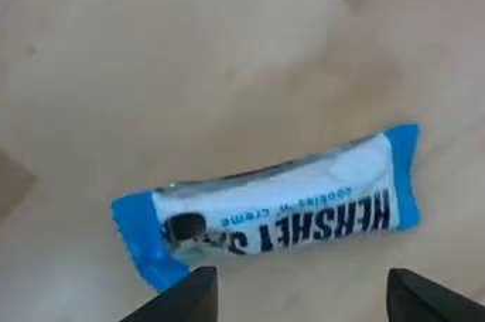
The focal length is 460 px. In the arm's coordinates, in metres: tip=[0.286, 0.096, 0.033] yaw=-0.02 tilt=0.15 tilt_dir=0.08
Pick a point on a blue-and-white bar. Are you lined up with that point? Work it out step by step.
Blue-and-white bar: pixel (273, 213)
Spot straight below the gripper: (285, 246)
Gap right in the image: about -0.004 m
Gap up in the image: about 0.012 m
Image right, in the arm's axes = (cos(yaw), sin(yaw)) = (cos(-0.02), sin(-0.02)) = (1.000, -0.020)
Image up, in the arm's axes = (-sin(yaw), cos(yaw)) = (0.020, 1.000)
Move = gap right * image right + gap up * image up = -0.004 * (1.000, -0.020) + 0.012 * (0.020, 1.000) = (-0.004, 0.012) m
Goal = tip + move = (0.286, 0.096) + (-0.004, 0.012) = (0.282, 0.108) m
Distance to move = sqrt((-0.004)^2 + 0.012^2) = 0.013 m
Lined up (within 0.02 m)? 0.013 < 0.02, so yes
